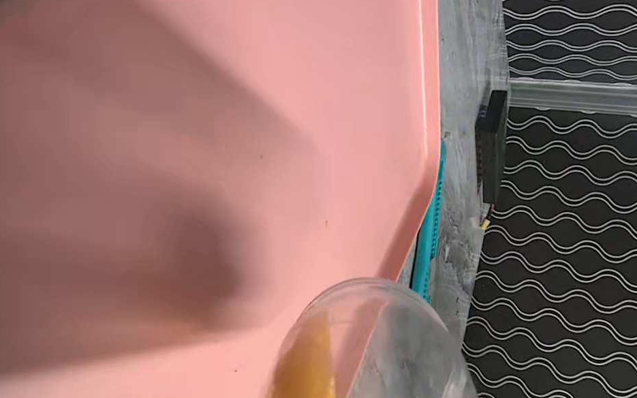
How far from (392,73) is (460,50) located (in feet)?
0.632

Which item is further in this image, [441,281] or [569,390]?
[569,390]

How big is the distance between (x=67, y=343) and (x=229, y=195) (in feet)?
0.201

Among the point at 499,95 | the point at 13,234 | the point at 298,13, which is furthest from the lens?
the point at 499,95

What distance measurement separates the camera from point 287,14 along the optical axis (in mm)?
167

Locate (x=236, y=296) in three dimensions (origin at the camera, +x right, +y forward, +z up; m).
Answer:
(-0.028, 0.163, -0.033)

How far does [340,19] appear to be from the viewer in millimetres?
202

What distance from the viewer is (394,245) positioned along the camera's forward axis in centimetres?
31.4

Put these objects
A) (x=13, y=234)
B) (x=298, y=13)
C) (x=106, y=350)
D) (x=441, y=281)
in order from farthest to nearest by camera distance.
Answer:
(x=441, y=281) > (x=298, y=13) > (x=106, y=350) > (x=13, y=234)

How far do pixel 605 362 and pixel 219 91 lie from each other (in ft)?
2.617

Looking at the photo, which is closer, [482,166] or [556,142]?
[482,166]

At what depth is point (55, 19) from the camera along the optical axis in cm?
10.3

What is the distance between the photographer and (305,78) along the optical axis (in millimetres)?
182

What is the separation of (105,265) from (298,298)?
0.097 m

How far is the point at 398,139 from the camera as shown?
0.293 meters

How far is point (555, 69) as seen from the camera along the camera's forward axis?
2.471 ft

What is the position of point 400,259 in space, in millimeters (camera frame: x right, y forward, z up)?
(58, 310, -40)

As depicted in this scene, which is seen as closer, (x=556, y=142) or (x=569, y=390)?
(x=569, y=390)

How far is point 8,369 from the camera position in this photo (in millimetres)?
100

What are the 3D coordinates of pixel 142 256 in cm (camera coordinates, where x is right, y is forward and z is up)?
(-4.6, 12.7, -1.5)

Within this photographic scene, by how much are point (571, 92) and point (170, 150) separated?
2.742 ft

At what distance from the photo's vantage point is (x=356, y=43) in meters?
0.219

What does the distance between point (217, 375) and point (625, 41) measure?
29.28 inches
